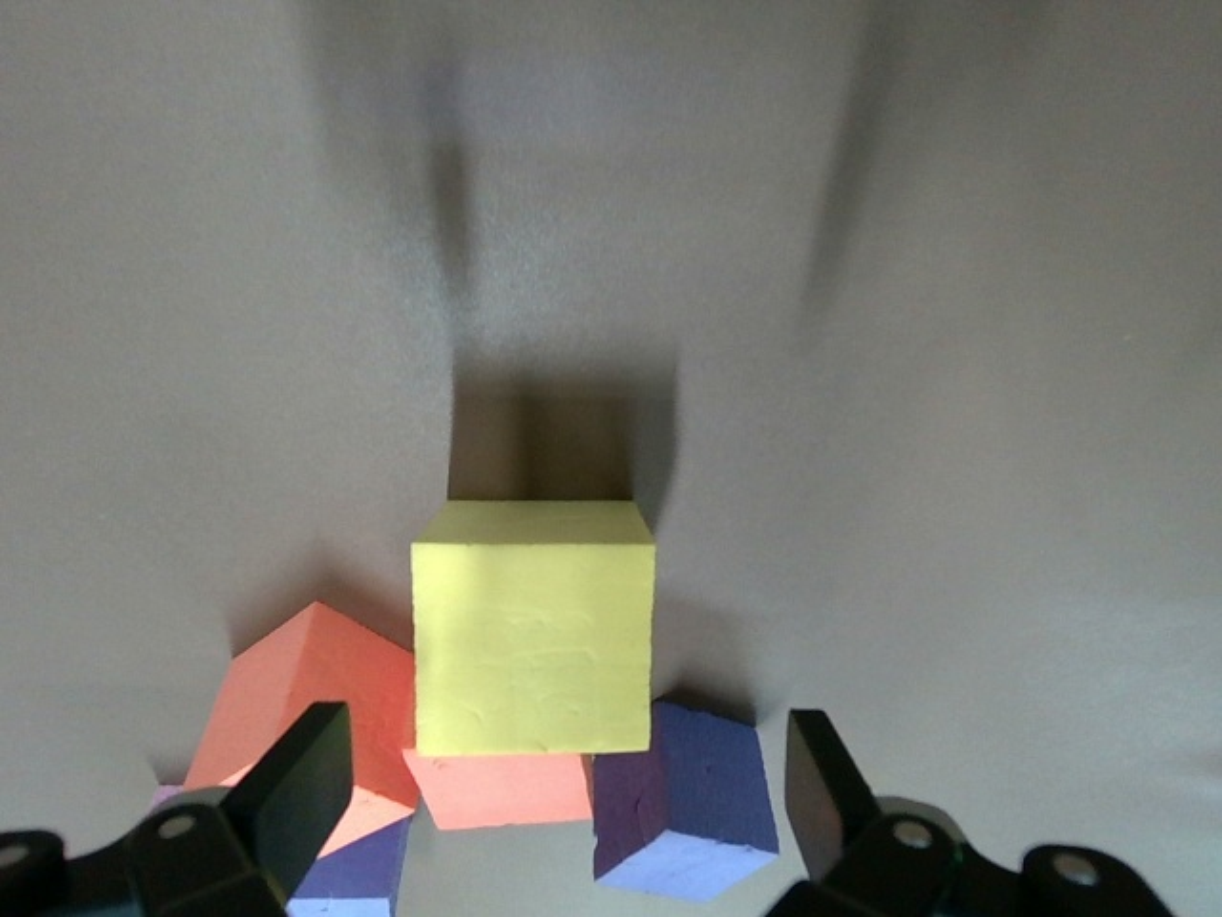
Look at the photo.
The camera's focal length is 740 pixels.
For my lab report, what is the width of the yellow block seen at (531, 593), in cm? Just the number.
6.2
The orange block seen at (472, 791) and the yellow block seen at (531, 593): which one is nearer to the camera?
yellow block
